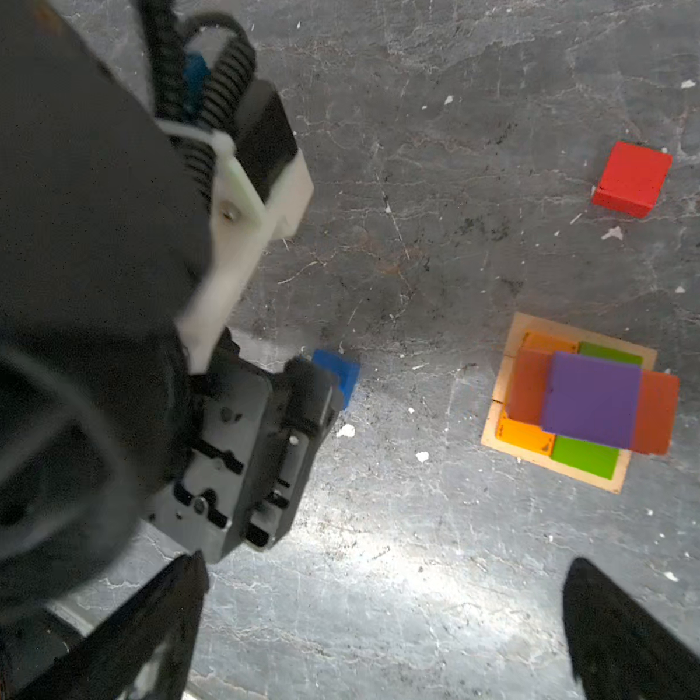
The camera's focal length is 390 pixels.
Operator: Considering only the loose red cube at column 630, row 178 and the tower, is the tower in the foreground or the background?
A. the foreground
B. the background
Robot: A
Operator: If you push the tower toward the centre of the photo, on which side of it are you, right or left?
A. right
B. left
Robot: A
Operator: With one ping from a sonar on the camera, would it pick up the echo off the tower after the one off the loose red cube at column 630, row 178?
A. no
B. yes
Robot: A
Operator: In a top-to-bottom list of what's in the photo, would the tower be placed ahead of the loose red cube at column 630, row 178?
A. yes
B. no
Robot: B
